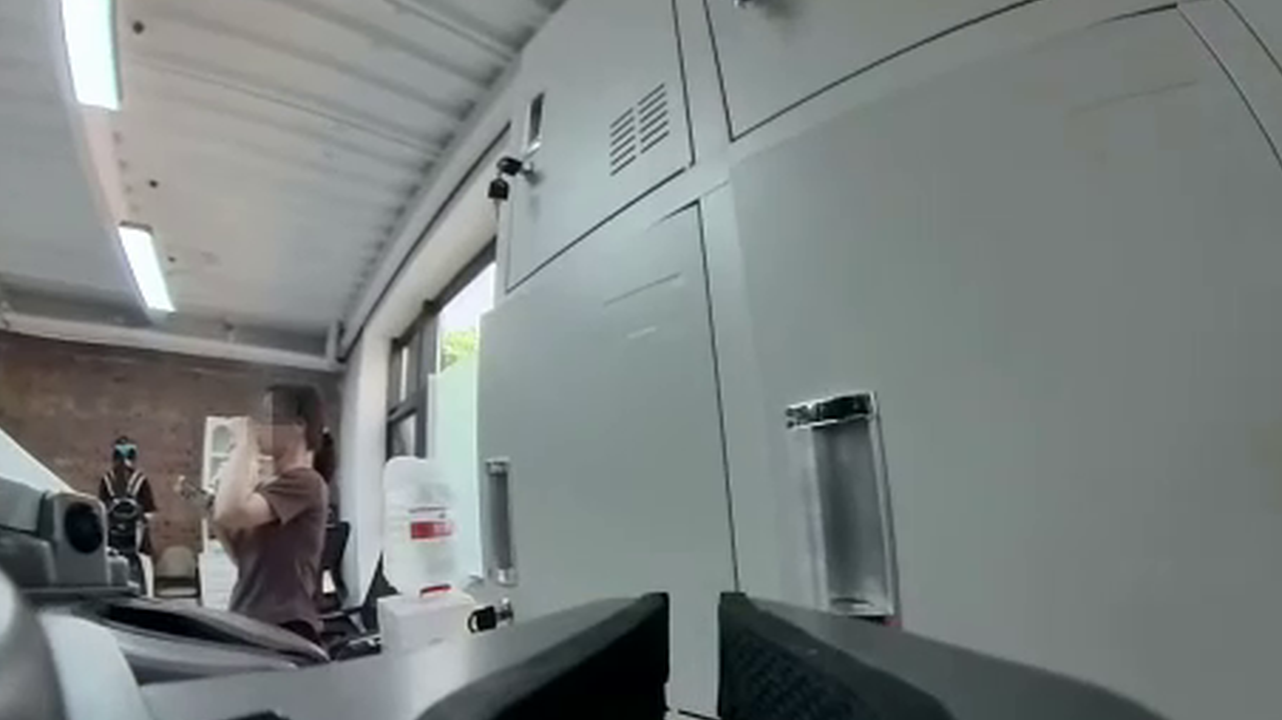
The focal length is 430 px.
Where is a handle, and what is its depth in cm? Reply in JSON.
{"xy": [843, 500], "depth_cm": 18.4}
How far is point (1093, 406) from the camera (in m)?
0.13
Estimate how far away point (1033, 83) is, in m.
0.14
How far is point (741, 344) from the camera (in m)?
0.23
